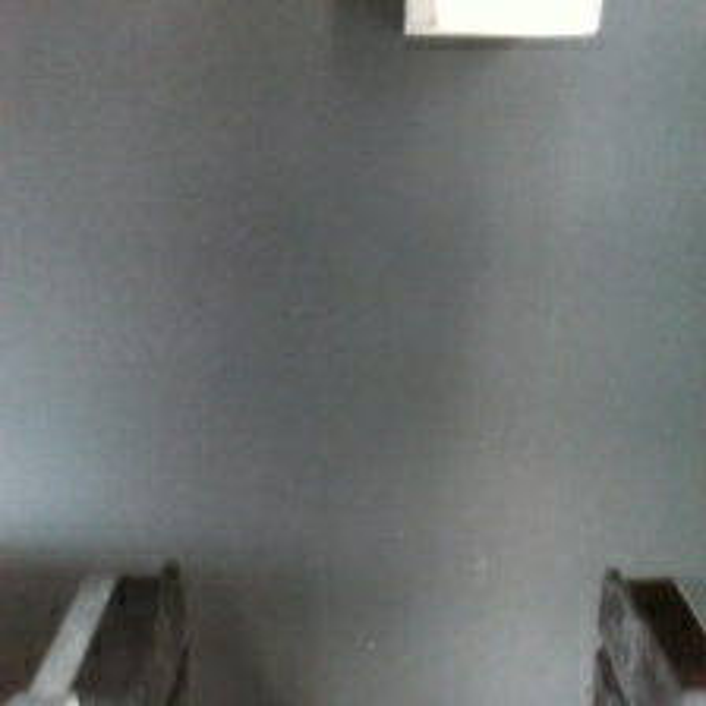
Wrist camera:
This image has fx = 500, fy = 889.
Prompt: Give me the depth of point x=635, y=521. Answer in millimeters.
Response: Roughly 150 mm.

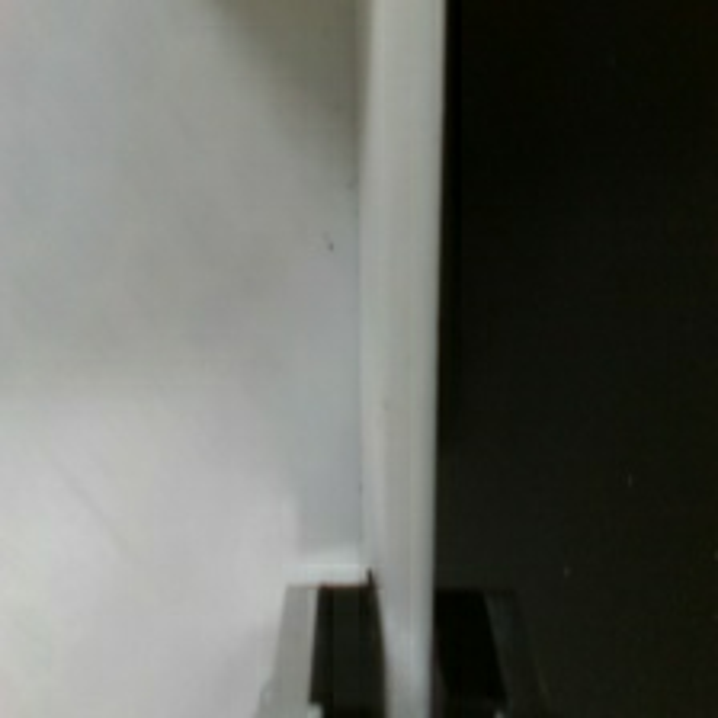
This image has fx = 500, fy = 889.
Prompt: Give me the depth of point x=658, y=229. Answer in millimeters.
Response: Roughly 96 mm.

